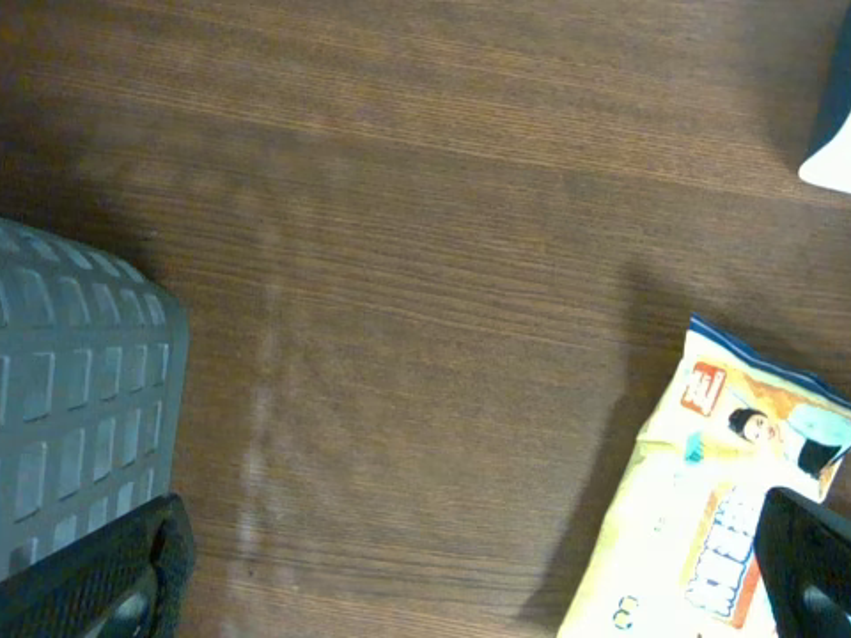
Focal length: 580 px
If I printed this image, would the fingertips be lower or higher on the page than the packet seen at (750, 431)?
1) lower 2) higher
1
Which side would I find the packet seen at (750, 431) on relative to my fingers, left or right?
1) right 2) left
1
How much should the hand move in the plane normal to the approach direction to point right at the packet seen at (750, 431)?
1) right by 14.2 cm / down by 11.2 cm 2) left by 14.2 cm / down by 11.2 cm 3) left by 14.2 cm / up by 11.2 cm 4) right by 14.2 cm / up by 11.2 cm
1
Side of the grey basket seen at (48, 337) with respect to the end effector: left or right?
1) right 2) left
2
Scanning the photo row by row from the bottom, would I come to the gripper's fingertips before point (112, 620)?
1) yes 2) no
2
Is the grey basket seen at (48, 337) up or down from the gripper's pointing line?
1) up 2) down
2
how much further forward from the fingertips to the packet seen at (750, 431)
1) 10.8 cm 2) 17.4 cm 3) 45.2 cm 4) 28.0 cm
2
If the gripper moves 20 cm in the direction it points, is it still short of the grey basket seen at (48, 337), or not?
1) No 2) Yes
1
